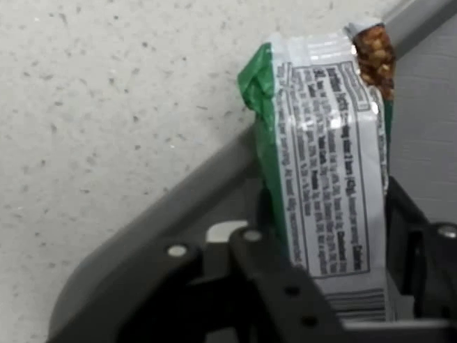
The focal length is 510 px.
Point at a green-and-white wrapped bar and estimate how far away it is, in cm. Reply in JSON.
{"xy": [321, 112], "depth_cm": 14.4}
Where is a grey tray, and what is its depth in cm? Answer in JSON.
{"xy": [437, 141], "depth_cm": 21.2}
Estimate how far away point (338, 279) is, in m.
0.156
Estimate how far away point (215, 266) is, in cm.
12.2
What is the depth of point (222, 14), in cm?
19.7
